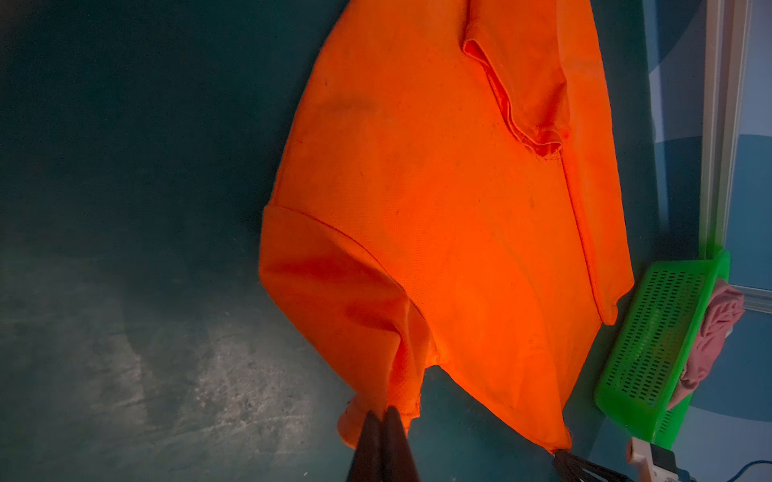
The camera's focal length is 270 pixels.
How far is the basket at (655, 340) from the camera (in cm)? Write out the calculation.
Physical size ≈ 31.2 cm
Edge pixels: (628, 431), (695, 260)
Apparent size = sqrt((695 - 628)^2 + (431 - 260)^2) = 184 px
Distance from the camera = focal length * physical size / apparent size = 270 * 31.2 / 184 = 45.8 cm
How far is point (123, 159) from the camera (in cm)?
11.2
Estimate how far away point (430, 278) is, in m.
0.214
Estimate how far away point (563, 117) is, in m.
0.252
